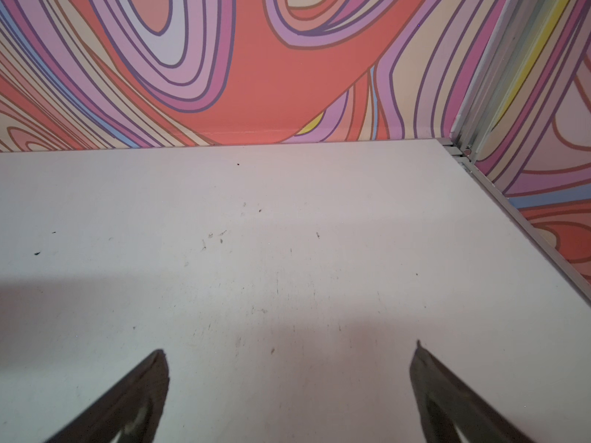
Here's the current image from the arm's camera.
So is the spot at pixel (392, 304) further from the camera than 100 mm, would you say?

yep

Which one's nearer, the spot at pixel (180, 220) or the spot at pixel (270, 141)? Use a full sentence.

Between the spot at pixel (180, 220) and the spot at pixel (270, 141), the one more in the foreground is the spot at pixel (180, 220).

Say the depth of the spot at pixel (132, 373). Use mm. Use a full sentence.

Looking through the camera, the spot at pixel (132, 373) is about 78 mm away.

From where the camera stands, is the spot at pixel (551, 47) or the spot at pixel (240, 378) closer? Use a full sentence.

Of the spot at pixel (551, 47) and the spot at pixel (240, 378), the one in front from the camera's view is the spot at pixel (240, 378).

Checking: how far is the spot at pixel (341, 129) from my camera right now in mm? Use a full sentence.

The spot at pixel (341, 129) has a depth from the camera of 420 mm.

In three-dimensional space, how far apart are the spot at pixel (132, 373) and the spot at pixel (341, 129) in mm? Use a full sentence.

distance from the spot at pixel (132, 373) to the spot at pixel (341, 129) is roughly 412 mm

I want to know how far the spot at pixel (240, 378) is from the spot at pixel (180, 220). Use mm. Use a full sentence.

The spot at pixel (180, 220) lies at a distance from the spot at pixel (240, 378) of about 174 mm.

